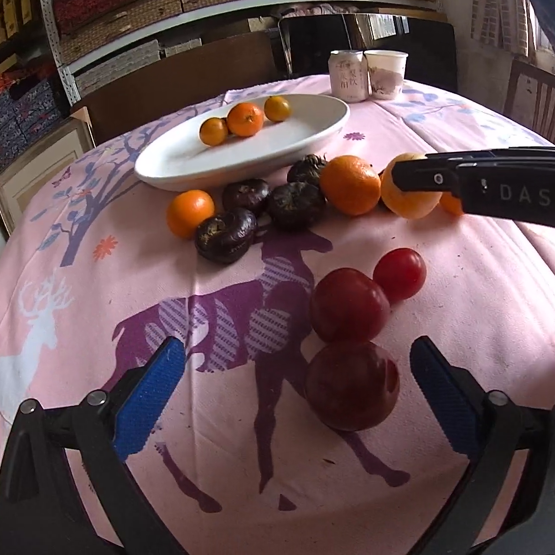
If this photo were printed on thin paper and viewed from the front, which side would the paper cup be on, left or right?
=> Right
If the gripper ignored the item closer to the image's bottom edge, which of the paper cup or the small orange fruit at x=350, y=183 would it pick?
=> The paper cup
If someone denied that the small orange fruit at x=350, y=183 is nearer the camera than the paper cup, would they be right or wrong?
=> Wrong
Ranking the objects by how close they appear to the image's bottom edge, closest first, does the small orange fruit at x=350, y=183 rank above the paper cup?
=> Yes
